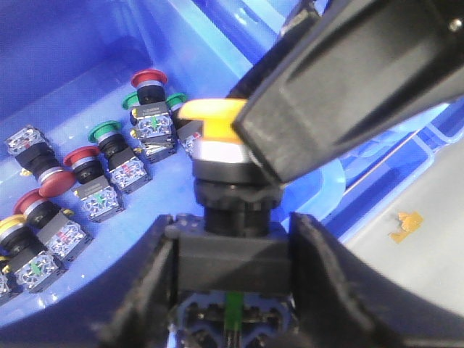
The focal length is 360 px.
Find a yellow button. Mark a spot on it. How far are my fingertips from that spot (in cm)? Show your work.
Where the fingertips would meet: pixel (231, 260), depth ≈ 11.6 cm
Yellow button: pixel (216, 112), depth ≈ 10.6 cm
Ahead = object depth - fingertip depth = 10.6 - 11.6 = -1.0 cm
Right of the fingertips ≈ -0.4 cm
Down from the fingertips ≈ -4.7 cm
Distance = √(ahead² + right² + down²) = √((-1.0)² + (-0.4)² + (-4.7)²) = 4.8 cm
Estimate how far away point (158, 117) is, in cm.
36.8
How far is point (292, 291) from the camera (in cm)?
10.7
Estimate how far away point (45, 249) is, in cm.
35.6
